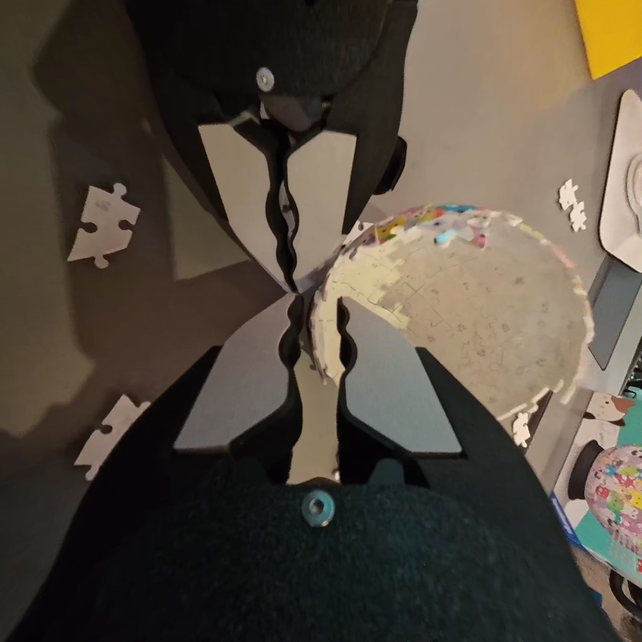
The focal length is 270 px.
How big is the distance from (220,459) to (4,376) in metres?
0.148

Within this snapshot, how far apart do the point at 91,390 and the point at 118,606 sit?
0.143 metres

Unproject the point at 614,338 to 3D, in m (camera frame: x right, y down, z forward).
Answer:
(0.435, 0.026, 0.399)

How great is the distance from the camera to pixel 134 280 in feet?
0.496

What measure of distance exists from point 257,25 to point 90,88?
0.121 meters

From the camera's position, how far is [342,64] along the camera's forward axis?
8.2cm

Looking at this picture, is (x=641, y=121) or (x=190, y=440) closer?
(x=190, y=440)

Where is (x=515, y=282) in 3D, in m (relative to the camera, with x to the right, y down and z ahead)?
(0.107, -0.021, 0.148)

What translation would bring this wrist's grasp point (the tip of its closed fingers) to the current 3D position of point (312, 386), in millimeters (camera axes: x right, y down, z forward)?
(-6, 59, 58)

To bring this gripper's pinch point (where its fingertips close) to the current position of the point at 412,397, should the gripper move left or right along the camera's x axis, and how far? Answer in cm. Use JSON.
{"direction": "right", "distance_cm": 2.6}

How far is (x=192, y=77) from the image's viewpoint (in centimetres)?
9.0

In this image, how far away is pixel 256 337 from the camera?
9.7 cm

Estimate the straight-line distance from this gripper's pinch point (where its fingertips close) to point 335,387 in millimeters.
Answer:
92

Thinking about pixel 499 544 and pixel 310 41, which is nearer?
pixel 499 544

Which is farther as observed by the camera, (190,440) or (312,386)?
(312,386)

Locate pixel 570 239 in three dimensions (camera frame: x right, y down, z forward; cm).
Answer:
(31.3, -10.2, 33.8)

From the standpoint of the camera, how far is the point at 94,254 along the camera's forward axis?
0.141 meters

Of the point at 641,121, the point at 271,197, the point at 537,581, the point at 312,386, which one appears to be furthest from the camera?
the point at 641,121

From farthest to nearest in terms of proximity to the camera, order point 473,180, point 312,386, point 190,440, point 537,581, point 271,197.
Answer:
point 473,180 → point 312,386 → point 271,197 → point 190,440 → point 537,581

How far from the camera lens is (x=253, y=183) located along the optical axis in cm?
11.7

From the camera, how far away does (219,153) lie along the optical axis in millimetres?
110

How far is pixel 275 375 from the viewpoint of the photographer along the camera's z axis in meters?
0.082

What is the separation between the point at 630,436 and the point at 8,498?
1.863ft

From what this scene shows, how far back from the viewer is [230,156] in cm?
11.0

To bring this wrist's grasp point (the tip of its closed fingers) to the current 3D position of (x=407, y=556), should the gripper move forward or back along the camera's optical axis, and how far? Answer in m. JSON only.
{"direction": "back", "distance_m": 0.100}

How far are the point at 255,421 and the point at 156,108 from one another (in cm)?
18.2

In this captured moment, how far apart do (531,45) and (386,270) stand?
33.3 centimetres
